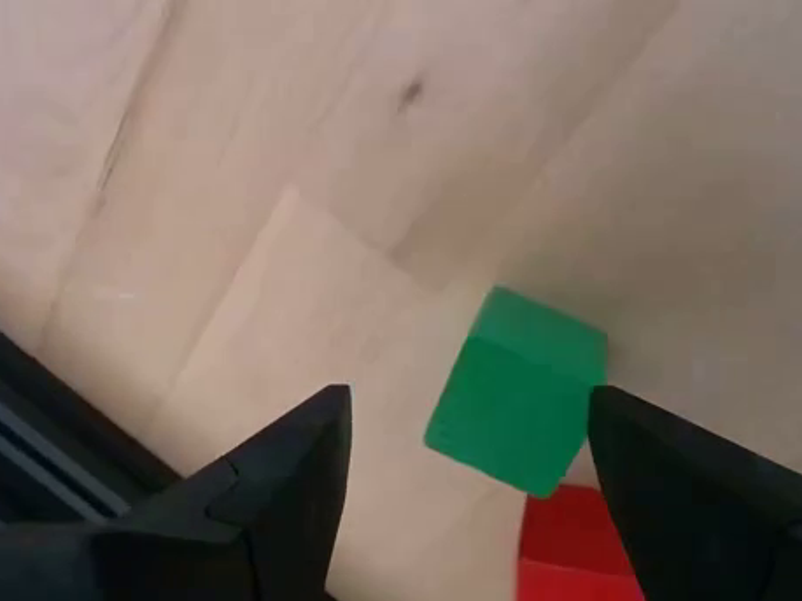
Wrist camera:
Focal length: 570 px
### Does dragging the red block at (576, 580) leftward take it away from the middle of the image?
No

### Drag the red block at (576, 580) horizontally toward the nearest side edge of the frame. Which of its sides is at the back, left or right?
Left

